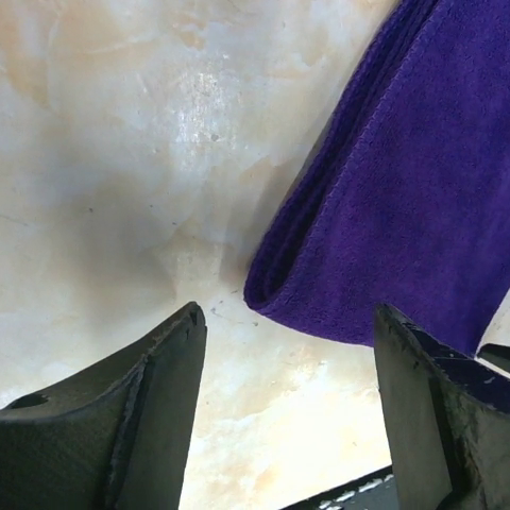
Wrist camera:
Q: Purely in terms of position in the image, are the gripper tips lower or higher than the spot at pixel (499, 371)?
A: higher
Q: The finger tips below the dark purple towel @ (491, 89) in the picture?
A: yes
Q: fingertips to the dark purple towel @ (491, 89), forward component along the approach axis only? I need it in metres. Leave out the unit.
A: 0.097
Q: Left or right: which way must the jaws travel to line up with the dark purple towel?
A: right
